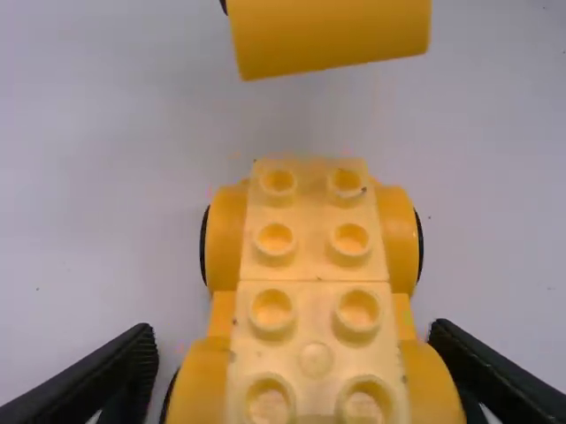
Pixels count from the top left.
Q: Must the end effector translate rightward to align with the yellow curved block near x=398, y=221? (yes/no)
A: Yes
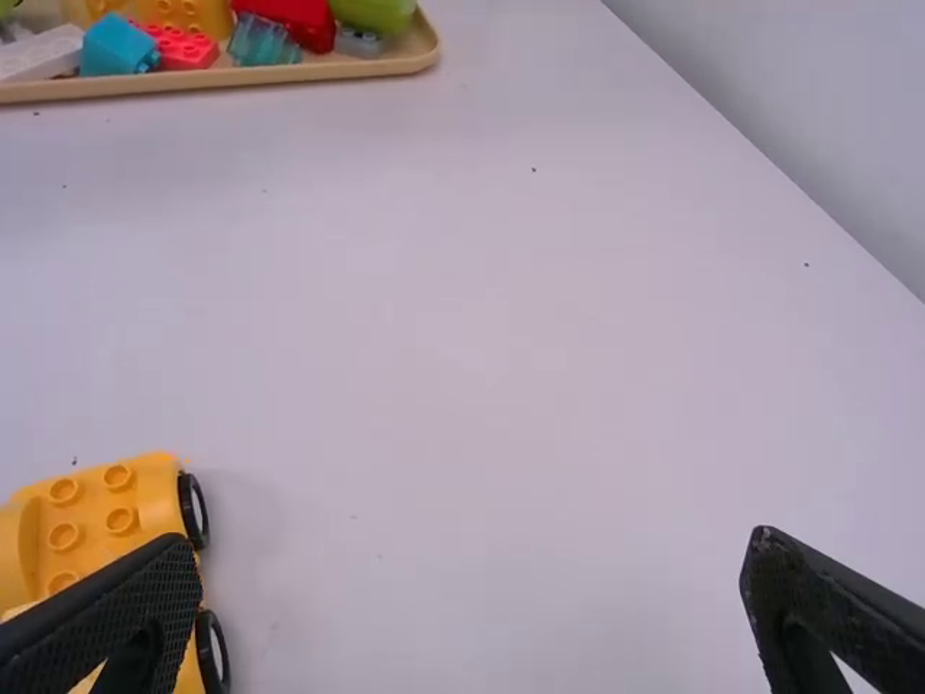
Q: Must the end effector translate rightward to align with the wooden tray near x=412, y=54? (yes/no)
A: No
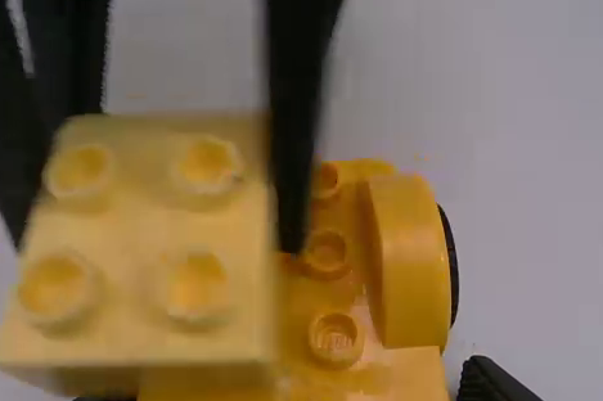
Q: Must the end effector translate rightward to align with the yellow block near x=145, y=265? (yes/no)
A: No
